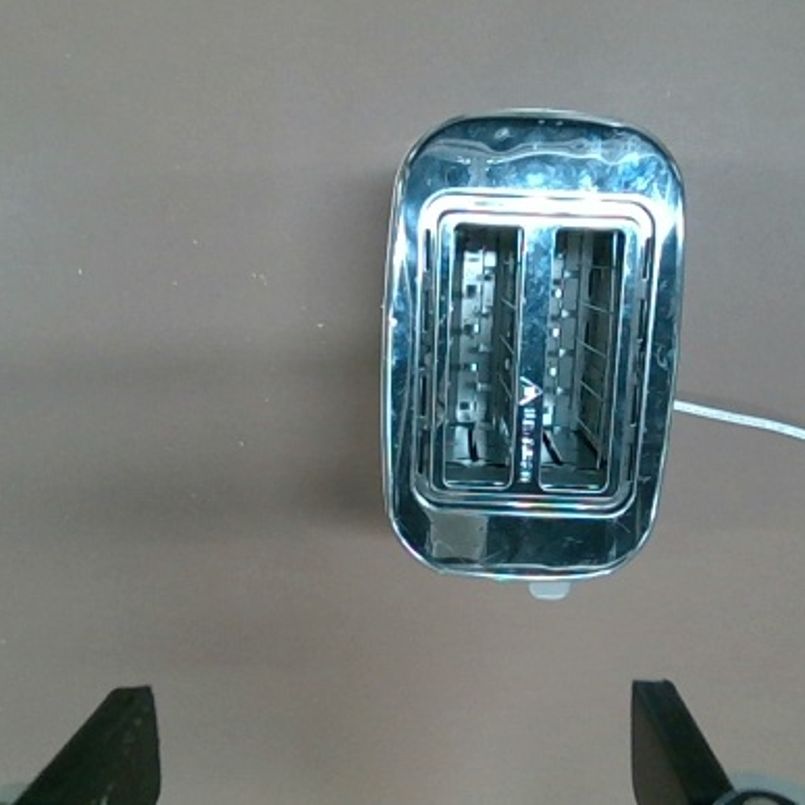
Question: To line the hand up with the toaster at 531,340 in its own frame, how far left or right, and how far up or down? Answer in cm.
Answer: 5.6 centimetres right / 6.3 centimetres up

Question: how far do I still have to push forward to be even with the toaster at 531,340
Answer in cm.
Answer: 26.2 centimetres

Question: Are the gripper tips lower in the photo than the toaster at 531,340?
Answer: yes

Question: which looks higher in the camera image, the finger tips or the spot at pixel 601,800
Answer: the finger tips

